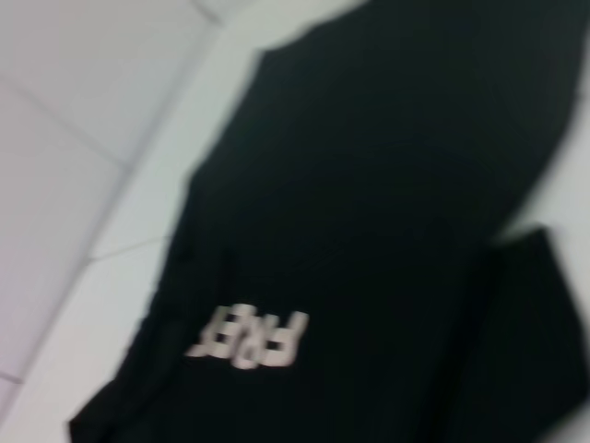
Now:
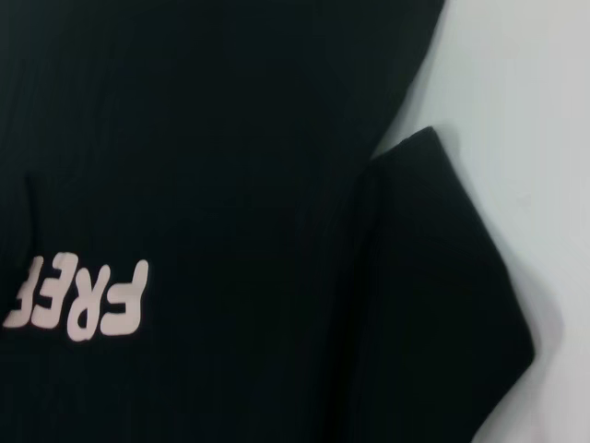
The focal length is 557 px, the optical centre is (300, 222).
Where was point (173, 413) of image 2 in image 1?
[309, 429]
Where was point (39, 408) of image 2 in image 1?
[204, 419]
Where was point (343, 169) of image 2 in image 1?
[470, 252]
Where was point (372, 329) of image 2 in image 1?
[480, 373]
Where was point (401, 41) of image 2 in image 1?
[528, 162]
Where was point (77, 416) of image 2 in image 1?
[233, 427]
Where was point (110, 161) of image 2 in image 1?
[288, 239]
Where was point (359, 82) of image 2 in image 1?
[491, 190]
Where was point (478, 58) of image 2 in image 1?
[589, 177]
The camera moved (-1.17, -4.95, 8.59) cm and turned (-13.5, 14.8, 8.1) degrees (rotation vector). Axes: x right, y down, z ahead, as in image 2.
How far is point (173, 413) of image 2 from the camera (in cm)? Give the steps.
Match in image 1: (309, 429)
Lens distortion: small
With the camera's turn undone = (309, 429) rotated by (13.5, -14.8, -8.1) degrees = (185, 299)
Disparity in y = 299 - 413 = -114 px
Pixels from centre = 299 - 222 = 77 px
Depth = (focal length * move down - pixels from centre * move ahead) / disparity = (557 * (-4.95) - 77 * 8.59) / (-114) = (-2757.15 - 661.43) / (-114) = -3418.58 / (-114) = 30.0 cm
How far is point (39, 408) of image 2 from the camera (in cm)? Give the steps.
Match in image 1: (204, 419)
Lens distortion: small
With the camera's turn undone = (204, 419) rotated by (13.5, -14.8, -8.1) degrees = (77, 311)
Disparity in y = 311 - 408 = -97 px
Pixels from centre = 311 - 222 = 89 px
Depth = (focal length * move down - pixels from centre * move ahead) / disparity = (557 * (-4.95) - 89 * 8.59) / (-97) = (-2757.15 - 764.51) / (-97) = -3521.66 / (-97) = 36.3 cm
